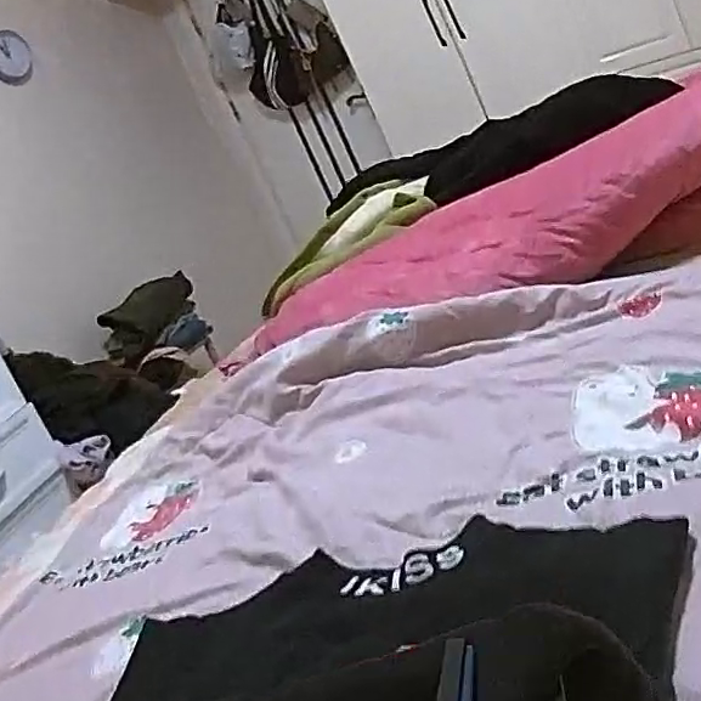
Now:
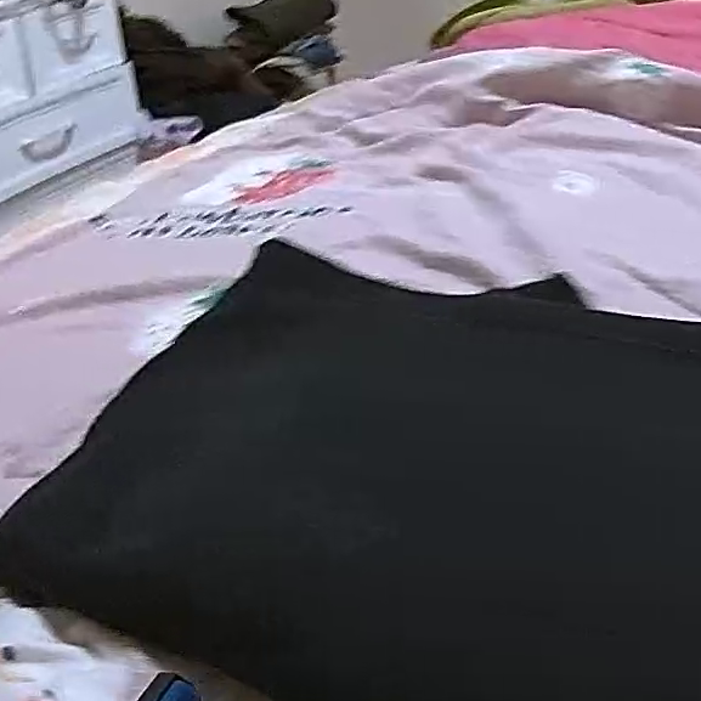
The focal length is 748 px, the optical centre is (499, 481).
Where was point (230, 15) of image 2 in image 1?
[102, 323]
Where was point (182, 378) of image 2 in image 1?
[122, 691]
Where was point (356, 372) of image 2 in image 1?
[212, 660]
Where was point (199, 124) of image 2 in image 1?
[107, 440]
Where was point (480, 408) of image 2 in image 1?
[275, 662]
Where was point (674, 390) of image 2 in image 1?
[382, 611]
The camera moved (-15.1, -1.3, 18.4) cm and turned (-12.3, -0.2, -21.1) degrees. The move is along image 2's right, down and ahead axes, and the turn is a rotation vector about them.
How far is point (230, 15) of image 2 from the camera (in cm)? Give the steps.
Same point in image 1: (102, 323)
Lens distortion: too large to triangulate
Depth ≈ 191.4 cm
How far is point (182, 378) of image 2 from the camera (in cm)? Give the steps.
Same point in image 1: (122, 691)
Lens distortion: too large to triangulate
Depth ≈ 30.4 cm
